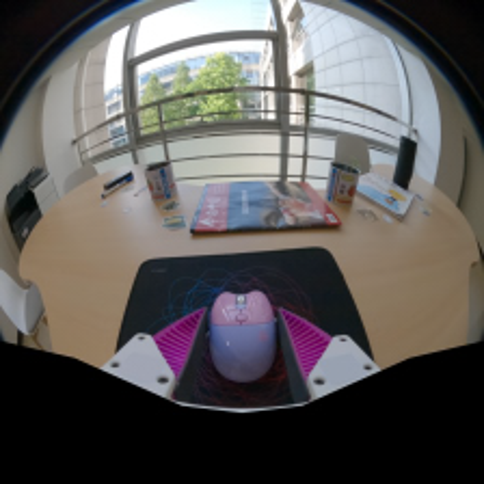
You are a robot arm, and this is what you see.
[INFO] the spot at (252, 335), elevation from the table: 40 mm
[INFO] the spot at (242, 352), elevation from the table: 37 mm
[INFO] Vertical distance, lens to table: 199 mm
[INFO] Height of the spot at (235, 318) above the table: 40 mm
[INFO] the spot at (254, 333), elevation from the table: 40 mm
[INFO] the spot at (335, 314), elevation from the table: 0 mm
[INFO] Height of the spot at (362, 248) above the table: 0 mm
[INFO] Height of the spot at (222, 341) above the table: 38 mm
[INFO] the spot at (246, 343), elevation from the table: 39 mm
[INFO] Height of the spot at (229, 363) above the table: 31 mm
